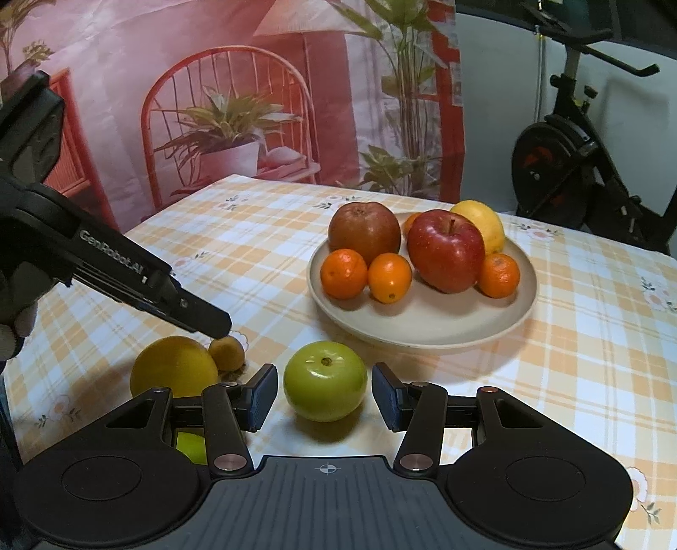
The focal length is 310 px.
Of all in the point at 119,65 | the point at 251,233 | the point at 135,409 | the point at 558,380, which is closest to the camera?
the point at 135,409

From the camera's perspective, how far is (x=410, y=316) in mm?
237

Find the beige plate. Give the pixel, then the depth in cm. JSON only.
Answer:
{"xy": [423, 334], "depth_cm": 22.0}

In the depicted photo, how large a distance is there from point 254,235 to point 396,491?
375 millimetres

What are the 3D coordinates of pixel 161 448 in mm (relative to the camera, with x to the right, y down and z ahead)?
(-36, 33, 57)

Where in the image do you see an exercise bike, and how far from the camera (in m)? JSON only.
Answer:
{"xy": [563, 161], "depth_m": 0.841}

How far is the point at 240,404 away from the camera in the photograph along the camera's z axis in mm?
96

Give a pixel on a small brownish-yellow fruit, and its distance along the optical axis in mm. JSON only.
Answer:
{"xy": [227, 352], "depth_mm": 207}

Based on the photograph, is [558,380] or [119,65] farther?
[119,65]

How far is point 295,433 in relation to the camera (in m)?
0.18

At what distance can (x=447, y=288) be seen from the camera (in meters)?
0.23

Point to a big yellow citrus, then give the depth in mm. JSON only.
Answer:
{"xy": [174, 366], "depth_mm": 166}

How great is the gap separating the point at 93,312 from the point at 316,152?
642mm

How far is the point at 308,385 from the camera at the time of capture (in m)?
0.14

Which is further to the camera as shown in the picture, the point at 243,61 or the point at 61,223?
the point at 243,61

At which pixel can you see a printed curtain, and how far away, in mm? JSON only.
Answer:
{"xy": [237, 106], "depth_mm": 606}

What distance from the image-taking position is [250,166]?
699 mm

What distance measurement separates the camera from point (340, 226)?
0.27 meters

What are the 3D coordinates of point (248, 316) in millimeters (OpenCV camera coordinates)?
(-67, 18, 268)

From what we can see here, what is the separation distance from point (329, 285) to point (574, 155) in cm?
114.2

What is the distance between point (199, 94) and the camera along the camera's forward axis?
554mm

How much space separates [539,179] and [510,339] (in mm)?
1206

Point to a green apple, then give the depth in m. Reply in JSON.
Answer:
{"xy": [325, 381], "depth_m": 0.135}
